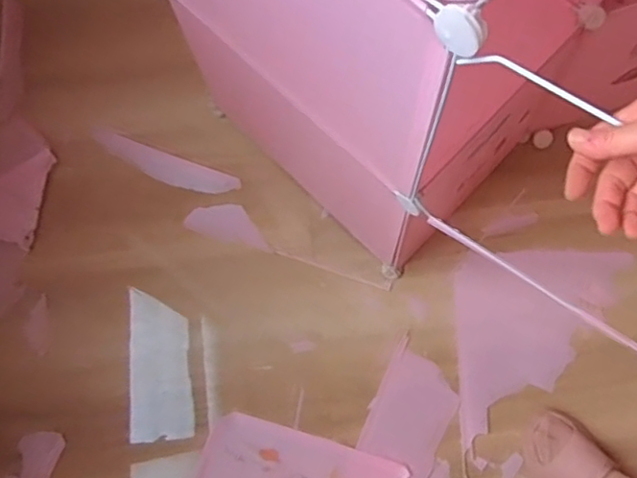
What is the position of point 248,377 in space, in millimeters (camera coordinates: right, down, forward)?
(-120, 240, 1052)

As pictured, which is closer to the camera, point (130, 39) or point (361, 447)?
point (361, 447)

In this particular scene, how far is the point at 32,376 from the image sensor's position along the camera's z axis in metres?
1.087

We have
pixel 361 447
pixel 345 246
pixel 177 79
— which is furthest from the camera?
pixel 177 79

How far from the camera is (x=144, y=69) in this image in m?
1.291

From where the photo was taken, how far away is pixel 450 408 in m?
1.010

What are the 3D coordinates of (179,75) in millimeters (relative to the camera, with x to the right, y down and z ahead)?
(-286, -338, 1263)

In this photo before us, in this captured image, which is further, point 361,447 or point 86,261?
point 86,261

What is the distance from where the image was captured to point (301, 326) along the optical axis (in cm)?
107.6

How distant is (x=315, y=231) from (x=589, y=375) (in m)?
0.547

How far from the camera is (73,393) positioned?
42.67 inches

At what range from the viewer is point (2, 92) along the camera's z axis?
1.269m

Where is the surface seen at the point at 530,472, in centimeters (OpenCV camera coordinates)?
(34.5, 37.9, 95.9)

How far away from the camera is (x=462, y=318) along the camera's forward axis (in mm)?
1054

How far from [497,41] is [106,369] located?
851mm

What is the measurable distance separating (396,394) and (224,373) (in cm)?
30.0

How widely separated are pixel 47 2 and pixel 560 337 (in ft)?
4.159

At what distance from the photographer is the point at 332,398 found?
103.3 cm

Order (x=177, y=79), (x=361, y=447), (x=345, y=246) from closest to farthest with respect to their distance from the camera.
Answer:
(x=361, y=447)
(x=345, y=246)
(x=177, y=79)

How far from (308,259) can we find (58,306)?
1.518 feet

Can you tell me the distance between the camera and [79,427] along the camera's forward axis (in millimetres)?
1065

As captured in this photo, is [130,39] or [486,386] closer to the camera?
[486,386]

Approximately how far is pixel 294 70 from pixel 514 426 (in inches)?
27.04
